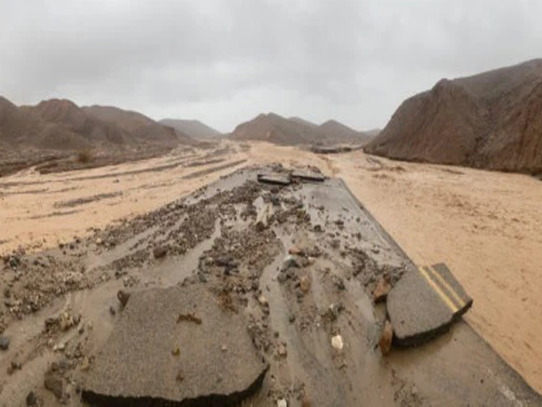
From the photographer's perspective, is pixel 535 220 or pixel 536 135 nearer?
pixel 535 220

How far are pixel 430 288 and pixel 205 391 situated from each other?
123 inches

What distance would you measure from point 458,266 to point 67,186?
13.0 metres

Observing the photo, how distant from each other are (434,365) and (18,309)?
14.6 ft

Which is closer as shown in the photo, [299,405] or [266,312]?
[299,405]

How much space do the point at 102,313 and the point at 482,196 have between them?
1163 cm

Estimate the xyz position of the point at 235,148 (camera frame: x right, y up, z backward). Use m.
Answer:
(-2.86, 4.41, -34.67)

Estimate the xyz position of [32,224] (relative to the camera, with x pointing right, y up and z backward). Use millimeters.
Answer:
(-4844, -418, -8855)

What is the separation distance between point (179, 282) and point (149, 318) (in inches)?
55.5

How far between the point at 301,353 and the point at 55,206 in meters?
8.97

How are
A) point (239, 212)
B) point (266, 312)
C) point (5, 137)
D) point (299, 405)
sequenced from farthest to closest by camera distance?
point (5, 137)
point (239, 212)
point (266, 312)
point (299, 405)

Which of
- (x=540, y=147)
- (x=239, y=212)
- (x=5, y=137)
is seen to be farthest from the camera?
(x=5, y=137)

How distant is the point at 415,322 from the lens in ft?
15.1

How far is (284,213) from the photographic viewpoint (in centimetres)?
905

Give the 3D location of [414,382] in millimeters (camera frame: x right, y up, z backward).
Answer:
(1338, -1674, -3951)

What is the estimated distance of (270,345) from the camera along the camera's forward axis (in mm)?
4397

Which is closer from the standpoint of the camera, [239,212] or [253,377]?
[253,377]

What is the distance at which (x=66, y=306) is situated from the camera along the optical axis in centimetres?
500

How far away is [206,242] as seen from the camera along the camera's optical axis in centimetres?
734

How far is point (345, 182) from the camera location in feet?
49.0

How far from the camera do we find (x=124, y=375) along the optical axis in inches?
143

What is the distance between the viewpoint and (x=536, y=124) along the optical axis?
64.8ft

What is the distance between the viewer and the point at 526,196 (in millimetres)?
12842
